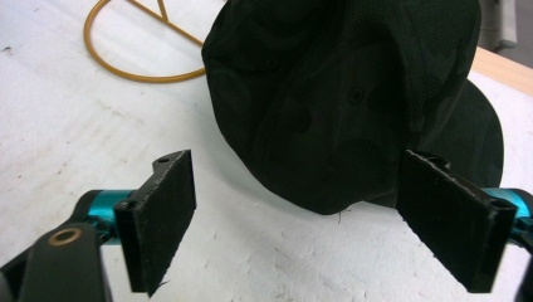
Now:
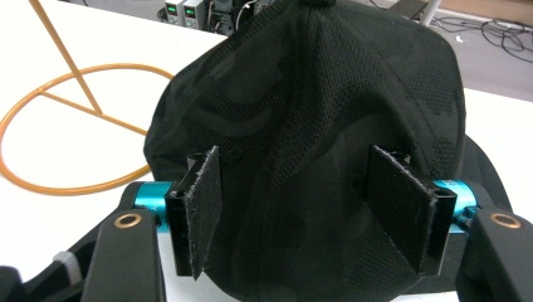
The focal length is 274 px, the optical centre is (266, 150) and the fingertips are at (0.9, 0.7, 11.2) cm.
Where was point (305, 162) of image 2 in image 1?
[320, 69]
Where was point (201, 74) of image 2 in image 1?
out of view
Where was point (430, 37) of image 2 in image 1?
out of view
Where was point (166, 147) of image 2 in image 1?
[220, 50]
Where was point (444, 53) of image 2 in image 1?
[464, 6]
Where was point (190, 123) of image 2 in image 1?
[242, 32]
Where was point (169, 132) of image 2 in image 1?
[224, 38]
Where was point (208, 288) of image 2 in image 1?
[235, 157]
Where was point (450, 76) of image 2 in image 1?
[461, 26]
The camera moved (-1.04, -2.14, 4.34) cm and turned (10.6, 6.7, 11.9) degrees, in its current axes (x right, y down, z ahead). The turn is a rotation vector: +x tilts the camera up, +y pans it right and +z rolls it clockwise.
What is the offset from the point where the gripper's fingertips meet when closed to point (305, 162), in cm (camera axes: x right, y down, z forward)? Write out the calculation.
Same point in image 1: (320, 69)
Lens distortion: small
With the camera's turn undone = (320, 69) rotated by (-10.6, -6.7, -11.9) degrees = (274, 117)
Disparity in y = 117 - 162 = -45 px
Pixels from centre = 117 - 150 = -33 px
Depth = (focal length * move down - pixels from centre * move ahead) / disparity = (274 * (-2.14) - (-33) * 4.34) / (-45) = (-586.36 - (-143.22)) / (-45) = -443.14 / (-45) = 9.8 cm
Right of the camera = (x - centre x) * depth / focal length = (305 - 266) * 9.8 / 274 = 1.4 cm
Down from the camera = (y - centre y) * depth / focal length = (162 - 150) * 9.8 / 274 = 0.4 cm
Offset = (right, down, depth) - fingertips = (1.4, 0.4, 9.8) - (0.9, 0.7, 11.2) = (0.5, -0.3, -1.4) cm
If I closed now, would that point be between the fingertips? yes
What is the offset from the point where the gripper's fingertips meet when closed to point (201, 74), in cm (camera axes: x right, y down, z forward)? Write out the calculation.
Same point in image 1: out of view, so can't triangulate
Depth by eye ≈ 12.1 cm
Right of the camera = (x - centre x) * depth / focal length = (201 - 266) * 12.1 / 274 = -2.9 cm
Down from the camera = (y - centre y) * depth / focal length = (74 - 150) * 12.1 / 274 = -3.4 cm
Offset = (right, down, depth) - fingertips = (-2.9, -3.4, 12.1) - (0.9, 0.7, 11.2) = (-3.8, -4.1, 0.9) cm
If I closed now, would that point be between the fingertips? no
